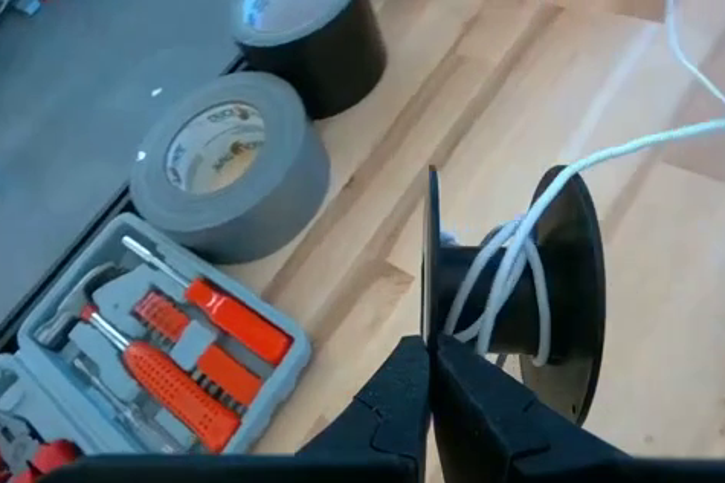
Between the grey tape roll @ (237, 121) and the small black two-disc spool, the object deeper in the scene is the grey tape roll.
Measured across, the grey tape roll @ (237, 121) comes to 12.7 cm.
